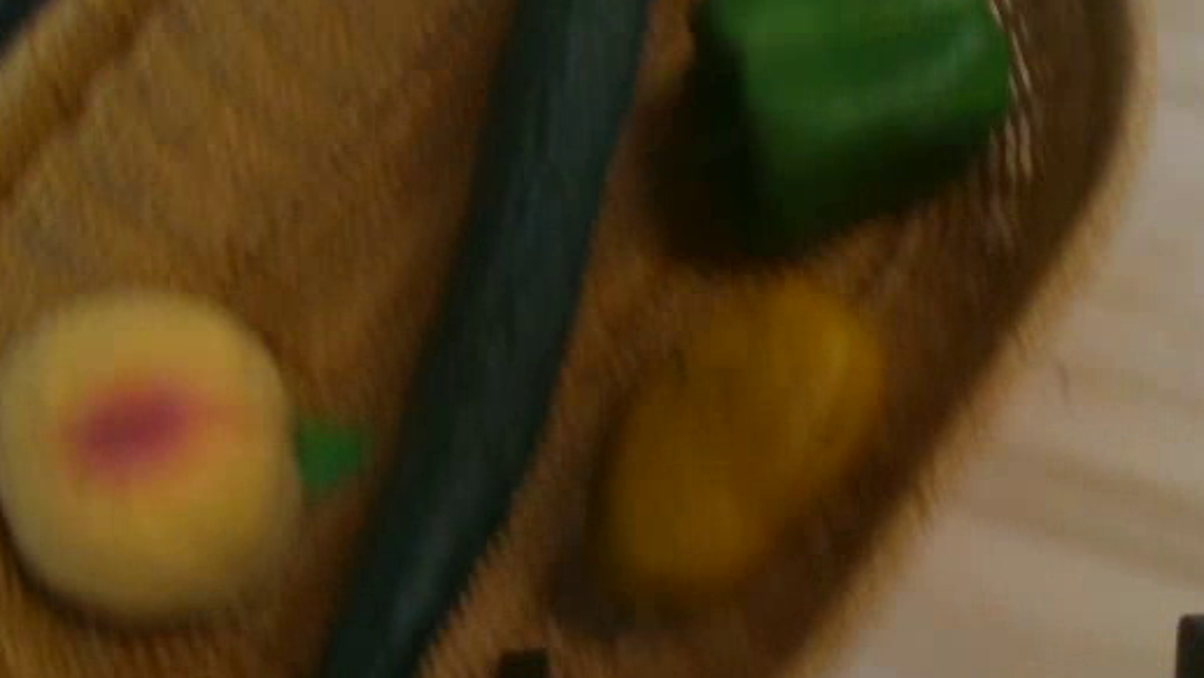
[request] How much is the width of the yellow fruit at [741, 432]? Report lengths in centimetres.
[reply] Around 5.3 cm, I'd say.
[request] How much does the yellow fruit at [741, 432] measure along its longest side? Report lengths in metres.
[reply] Best guess, 0.094 m.
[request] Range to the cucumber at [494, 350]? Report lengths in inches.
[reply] 14.3 in.
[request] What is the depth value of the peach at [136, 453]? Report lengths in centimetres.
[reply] 35.1 cm.
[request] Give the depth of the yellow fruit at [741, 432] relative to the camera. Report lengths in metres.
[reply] About 0.341 m.
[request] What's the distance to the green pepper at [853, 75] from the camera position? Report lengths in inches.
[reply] The camera is 14.5 in from the green pepper at [853, 75].
